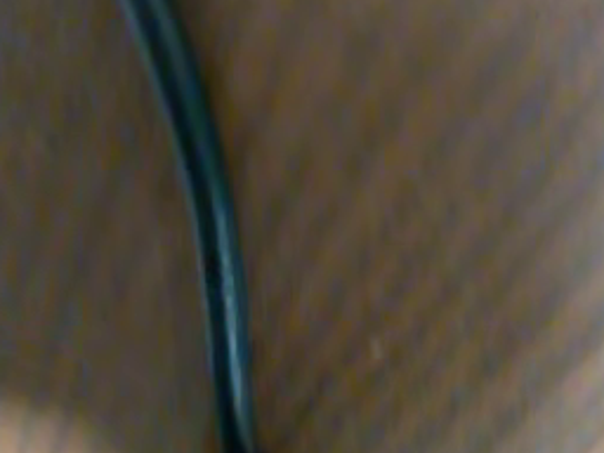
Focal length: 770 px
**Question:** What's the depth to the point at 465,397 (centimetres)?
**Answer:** 7.9 centimetres.

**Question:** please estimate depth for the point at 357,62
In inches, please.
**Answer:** 2.7 inches.

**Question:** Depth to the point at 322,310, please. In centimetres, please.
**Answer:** 8.0 centimetres.

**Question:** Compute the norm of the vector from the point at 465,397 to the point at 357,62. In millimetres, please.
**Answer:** 36 millimetres.

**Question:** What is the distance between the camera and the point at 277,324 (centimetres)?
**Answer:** 8.2 centimetres.

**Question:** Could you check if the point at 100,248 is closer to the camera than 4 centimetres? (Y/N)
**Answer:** N.

